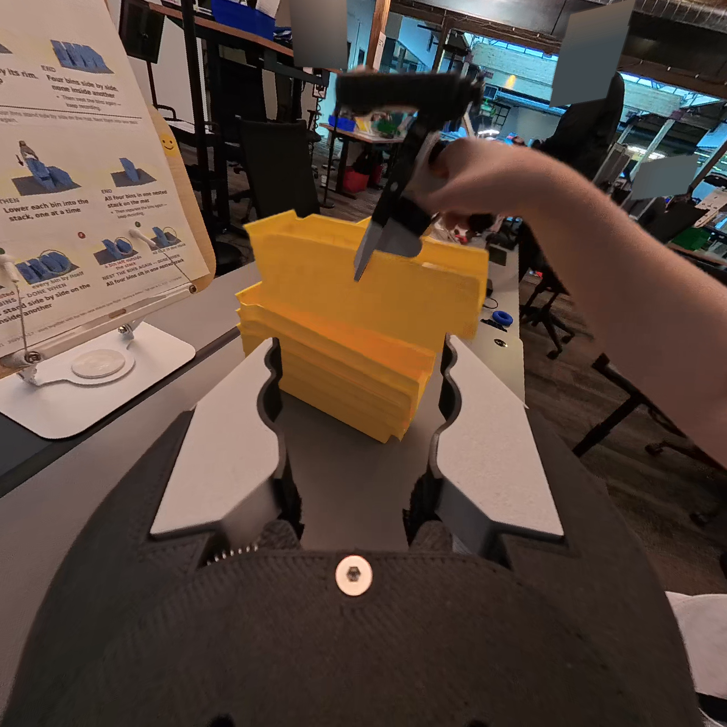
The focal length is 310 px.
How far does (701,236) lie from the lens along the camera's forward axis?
3.123m

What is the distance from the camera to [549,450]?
77 millimetres

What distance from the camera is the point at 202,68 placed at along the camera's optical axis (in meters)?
3.876

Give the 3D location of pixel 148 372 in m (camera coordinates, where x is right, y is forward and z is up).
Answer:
(-0.334, 0.474, -0.014)

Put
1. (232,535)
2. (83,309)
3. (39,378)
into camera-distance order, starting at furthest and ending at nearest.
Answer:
(39,378)
(83,309)
(232,535)

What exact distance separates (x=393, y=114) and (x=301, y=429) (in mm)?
5489

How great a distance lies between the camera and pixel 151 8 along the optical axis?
5.827ft

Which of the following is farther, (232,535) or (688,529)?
(688,529)

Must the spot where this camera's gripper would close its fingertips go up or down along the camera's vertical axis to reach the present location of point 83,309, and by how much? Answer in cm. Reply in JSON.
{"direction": "up", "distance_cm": 4.4}

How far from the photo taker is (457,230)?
1.593m

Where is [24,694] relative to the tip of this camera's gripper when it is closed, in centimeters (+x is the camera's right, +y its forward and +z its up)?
(-4.6, -11.1, -6.0)

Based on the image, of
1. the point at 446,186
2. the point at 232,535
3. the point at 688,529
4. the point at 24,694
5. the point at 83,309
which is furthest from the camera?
the point at 688,529

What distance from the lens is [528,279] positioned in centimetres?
342.7

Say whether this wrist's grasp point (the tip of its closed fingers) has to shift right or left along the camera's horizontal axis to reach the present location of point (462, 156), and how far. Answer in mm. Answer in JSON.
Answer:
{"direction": "right", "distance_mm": 90}

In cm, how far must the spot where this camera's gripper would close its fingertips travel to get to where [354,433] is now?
35.7

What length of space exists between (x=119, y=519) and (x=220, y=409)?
0.034 m

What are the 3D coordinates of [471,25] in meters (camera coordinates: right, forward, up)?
(1.754, 4.932, 5.464)

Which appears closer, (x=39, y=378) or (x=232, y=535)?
(x=232, y=535)

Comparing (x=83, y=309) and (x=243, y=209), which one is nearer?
(x=83, y=309)

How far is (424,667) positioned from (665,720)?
0.031m

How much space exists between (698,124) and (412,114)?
15.140 feet

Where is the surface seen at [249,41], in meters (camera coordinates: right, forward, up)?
(-0.677, 1.815, 1.914)

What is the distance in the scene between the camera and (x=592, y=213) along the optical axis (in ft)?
0.760

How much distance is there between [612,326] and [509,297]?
0.999 meters

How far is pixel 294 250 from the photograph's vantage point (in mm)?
356

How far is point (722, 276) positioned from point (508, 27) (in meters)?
6.577

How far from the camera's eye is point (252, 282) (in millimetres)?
752
